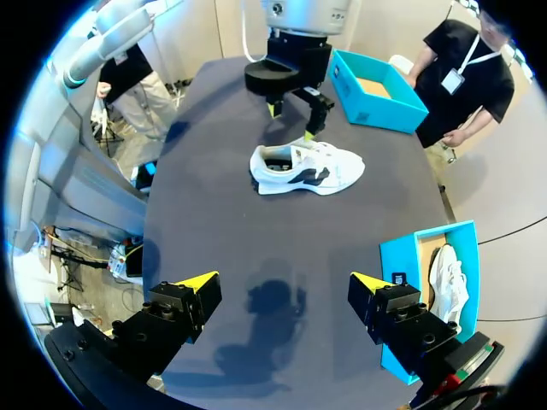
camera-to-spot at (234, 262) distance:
391 mm
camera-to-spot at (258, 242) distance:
409 mm
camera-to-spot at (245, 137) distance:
500 mm
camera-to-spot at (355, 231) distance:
427 mm
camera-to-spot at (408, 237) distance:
304 mm
